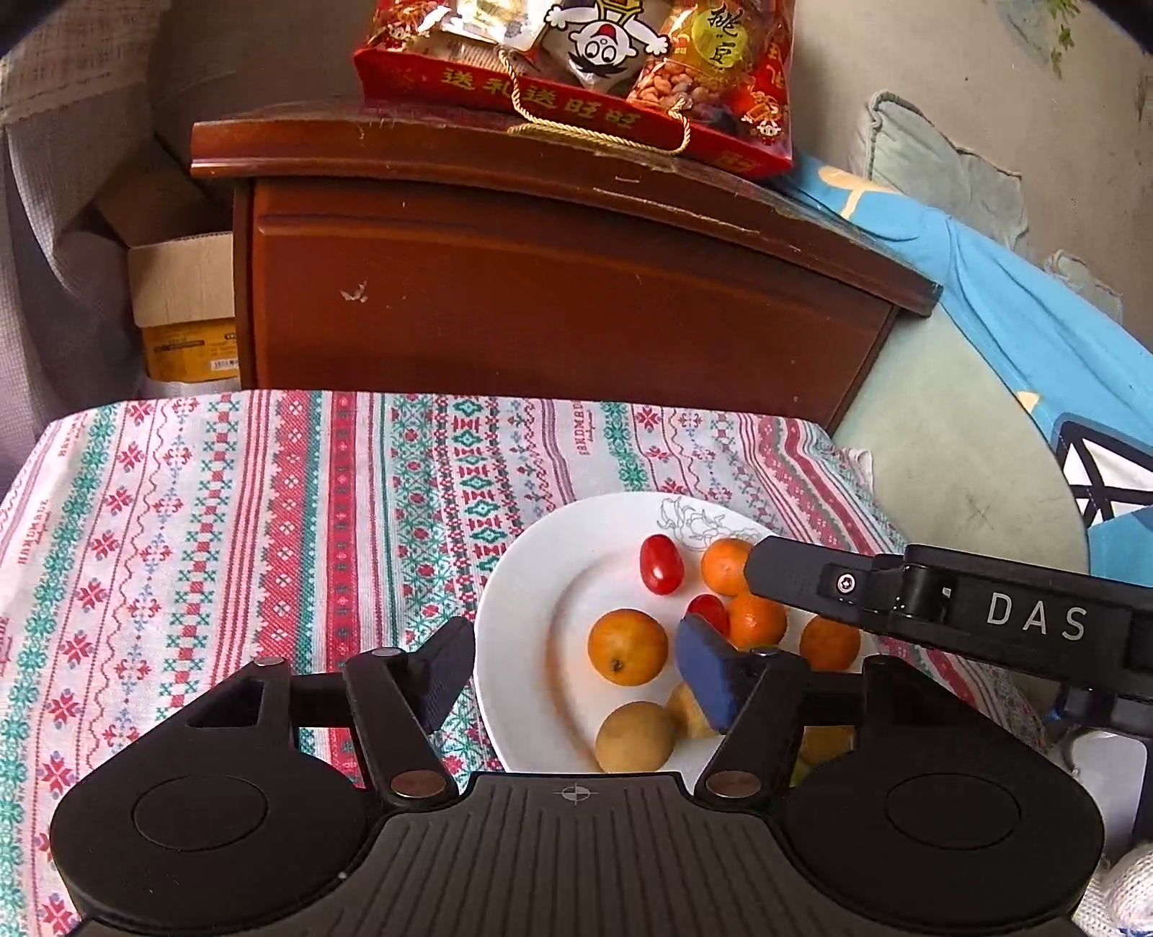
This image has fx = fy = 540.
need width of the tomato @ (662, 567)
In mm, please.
21 mm
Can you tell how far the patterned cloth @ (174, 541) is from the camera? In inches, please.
8 in
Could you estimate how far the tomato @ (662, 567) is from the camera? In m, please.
0.25 m
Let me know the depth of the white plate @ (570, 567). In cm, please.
25 cm
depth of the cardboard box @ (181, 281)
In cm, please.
32 cm
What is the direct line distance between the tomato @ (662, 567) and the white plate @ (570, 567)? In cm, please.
4 cm
